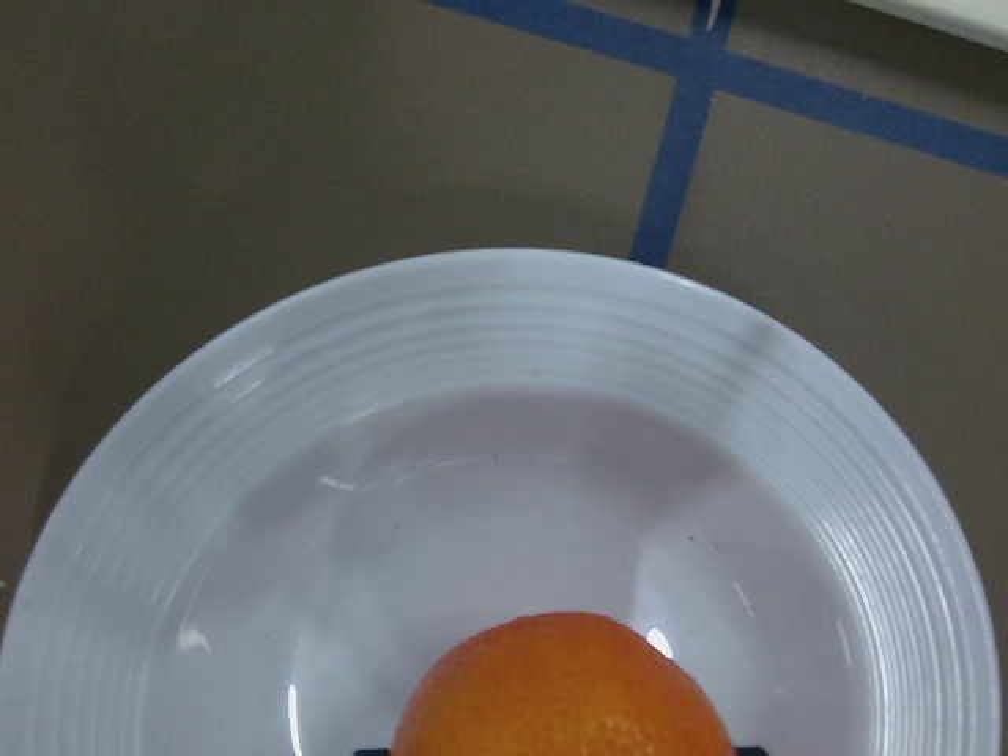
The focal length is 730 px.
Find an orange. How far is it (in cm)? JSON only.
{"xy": [558, 684], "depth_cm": 12.7}
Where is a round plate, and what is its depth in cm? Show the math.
Pixel: (438, 448)
Edges: (60, 503), (947, 503)
Size in the image = 947 − 60 = 887 px
Real size ≈ 18.5 cm
Distance from the camera = focal length × real size / size in the image = 730 × 18.5 / 887 = 15.2 cm
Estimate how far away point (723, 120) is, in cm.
18.7
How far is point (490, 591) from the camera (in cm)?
18.0
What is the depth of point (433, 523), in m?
0.176
